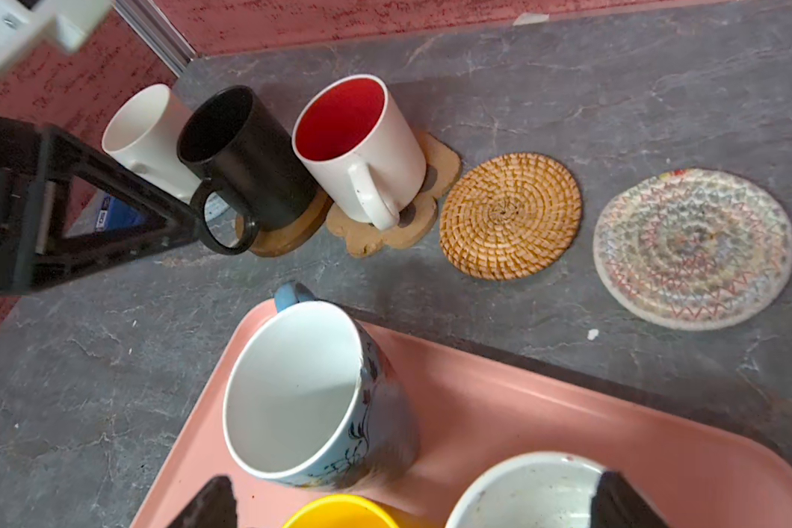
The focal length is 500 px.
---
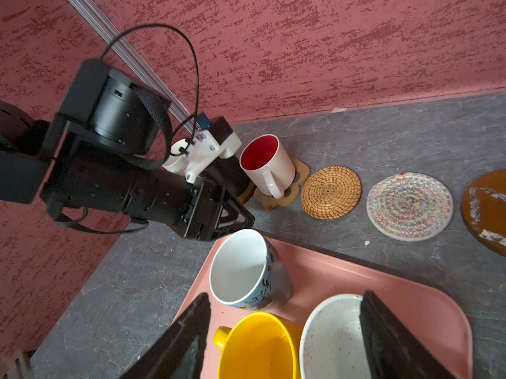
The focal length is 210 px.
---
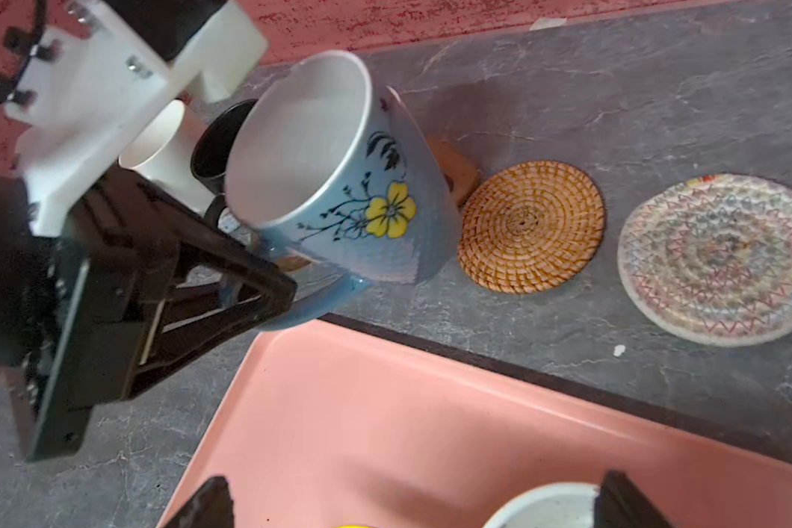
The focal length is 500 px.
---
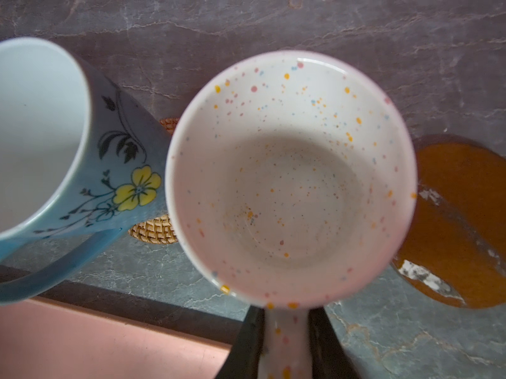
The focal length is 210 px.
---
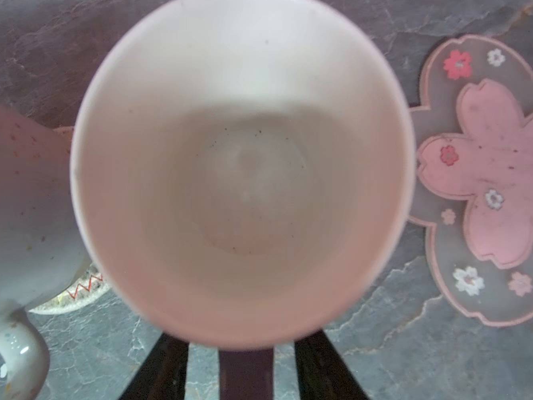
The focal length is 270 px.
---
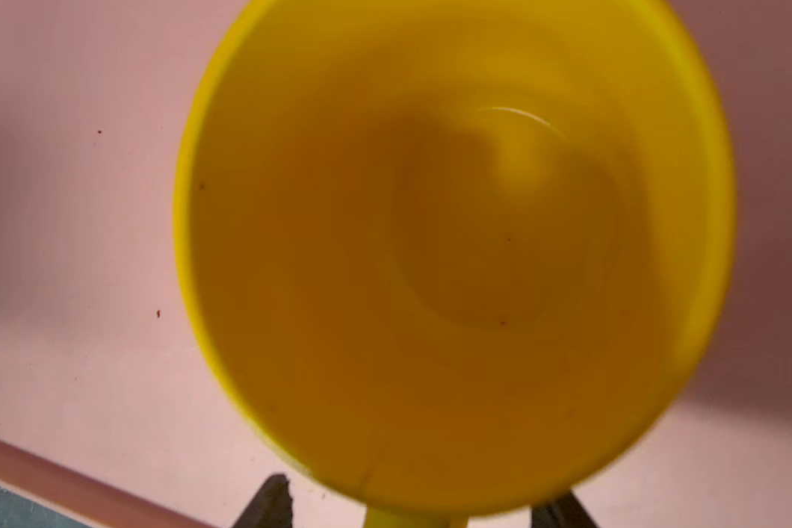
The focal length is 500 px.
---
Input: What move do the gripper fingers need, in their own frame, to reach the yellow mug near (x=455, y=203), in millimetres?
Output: Right 18 mm; up 19 mm; forward 85 mm
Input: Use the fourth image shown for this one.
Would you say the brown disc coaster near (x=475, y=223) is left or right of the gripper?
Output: Right
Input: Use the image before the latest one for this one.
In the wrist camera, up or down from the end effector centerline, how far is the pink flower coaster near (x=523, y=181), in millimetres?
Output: Up 15 mm
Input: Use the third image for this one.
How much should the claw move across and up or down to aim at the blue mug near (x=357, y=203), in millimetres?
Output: Left 16 mm; up 5 mm
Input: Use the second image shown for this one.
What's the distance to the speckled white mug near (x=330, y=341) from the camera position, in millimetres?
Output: 237 mm
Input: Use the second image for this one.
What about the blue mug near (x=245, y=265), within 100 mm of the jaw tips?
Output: No
